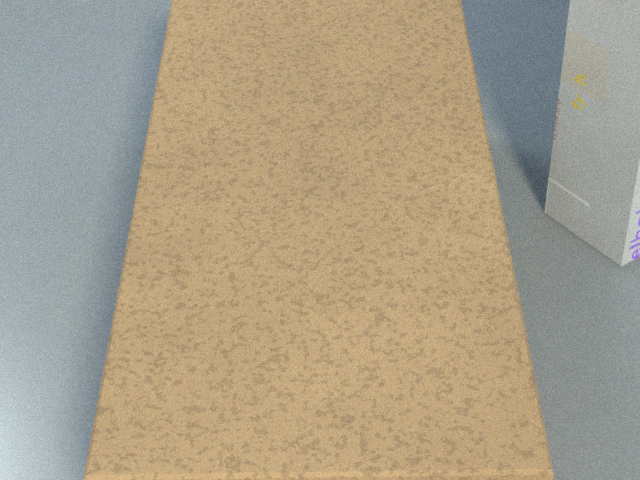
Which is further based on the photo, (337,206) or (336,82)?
(336,82)

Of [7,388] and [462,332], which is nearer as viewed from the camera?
[462,332]

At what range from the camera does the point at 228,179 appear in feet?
1.102

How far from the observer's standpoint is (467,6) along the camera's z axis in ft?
1.782

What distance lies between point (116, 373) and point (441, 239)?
0.088 meters

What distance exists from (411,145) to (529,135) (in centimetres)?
12.9

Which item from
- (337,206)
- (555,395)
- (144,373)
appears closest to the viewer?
(144,373)

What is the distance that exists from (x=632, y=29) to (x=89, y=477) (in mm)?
202

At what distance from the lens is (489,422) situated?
10.47 inches

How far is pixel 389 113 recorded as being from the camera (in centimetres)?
36.0

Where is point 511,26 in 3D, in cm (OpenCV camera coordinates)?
(8.0, -8.9, 52.9)

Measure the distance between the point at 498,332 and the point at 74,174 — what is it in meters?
0.211

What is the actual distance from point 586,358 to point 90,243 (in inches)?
6.48

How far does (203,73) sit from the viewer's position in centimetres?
37.9

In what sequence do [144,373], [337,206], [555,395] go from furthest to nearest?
1. [555,395]
2. [337,206]
3. [144,373]

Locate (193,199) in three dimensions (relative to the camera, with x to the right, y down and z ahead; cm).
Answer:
(-3.3, -1.1, 32.9)

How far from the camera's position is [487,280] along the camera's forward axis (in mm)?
302

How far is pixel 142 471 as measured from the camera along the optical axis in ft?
0.842

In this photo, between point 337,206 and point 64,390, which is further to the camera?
point 64,390

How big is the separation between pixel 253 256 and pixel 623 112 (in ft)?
0.434

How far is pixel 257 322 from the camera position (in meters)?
0.291

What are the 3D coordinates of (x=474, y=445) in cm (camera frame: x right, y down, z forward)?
(3.2, 4.2, 26.1)

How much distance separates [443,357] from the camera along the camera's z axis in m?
0.282
